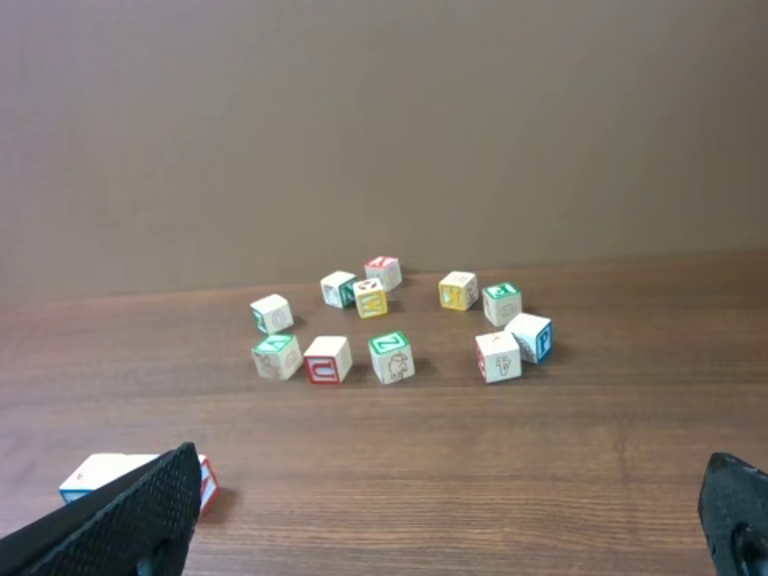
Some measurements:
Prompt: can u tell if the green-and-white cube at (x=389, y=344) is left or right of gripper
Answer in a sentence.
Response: Measured against the claw, the green-and-white cube at (x=389, y=344) lies left.

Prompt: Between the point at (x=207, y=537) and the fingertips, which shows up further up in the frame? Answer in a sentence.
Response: The fingertips are further up in the frame.

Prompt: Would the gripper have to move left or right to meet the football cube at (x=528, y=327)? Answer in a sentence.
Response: For alignment with the football cube at (x=528, y=327), the direction of travel is right.

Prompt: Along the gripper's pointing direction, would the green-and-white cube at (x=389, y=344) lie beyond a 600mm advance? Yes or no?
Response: No

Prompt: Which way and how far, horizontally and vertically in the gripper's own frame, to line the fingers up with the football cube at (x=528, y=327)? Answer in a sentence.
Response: The in-plane displacement from the gripper axis to the football cube at (x=528, y=327) amounts to 63mm right and 143mm down.

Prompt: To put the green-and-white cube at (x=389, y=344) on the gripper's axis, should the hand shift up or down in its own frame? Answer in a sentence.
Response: To aim directly at the green-and-white cube at (x=389, y=344), the end effector must shift, in its own frame, down.

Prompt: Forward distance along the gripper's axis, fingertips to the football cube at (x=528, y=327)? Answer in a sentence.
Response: The along-axis distance from the fingertips to the football cube at (x=528, y=327) works out to 315mm.

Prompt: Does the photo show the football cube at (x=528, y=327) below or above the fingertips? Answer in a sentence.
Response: The football cube at (x=528, y=327) appears above the fingertips in the photo.

